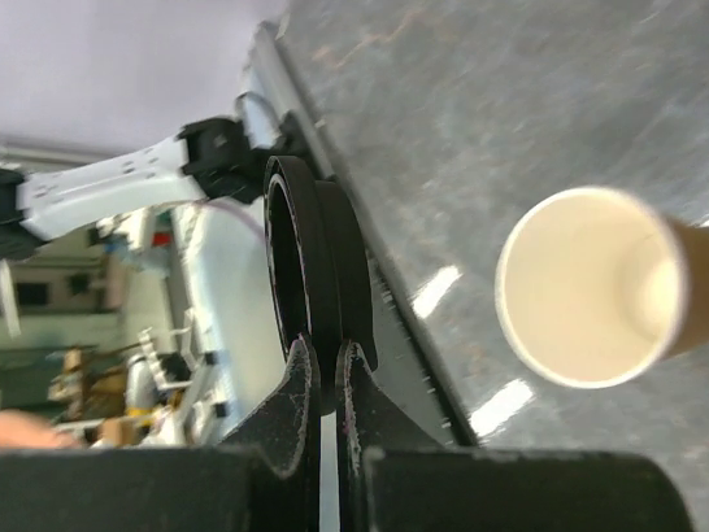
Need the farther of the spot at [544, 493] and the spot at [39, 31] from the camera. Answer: the spot at [39, 31]
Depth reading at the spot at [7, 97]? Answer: 75.4 cm
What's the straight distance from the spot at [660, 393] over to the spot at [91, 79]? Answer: 84.4 cm
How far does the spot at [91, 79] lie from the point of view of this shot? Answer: 78.0 cm
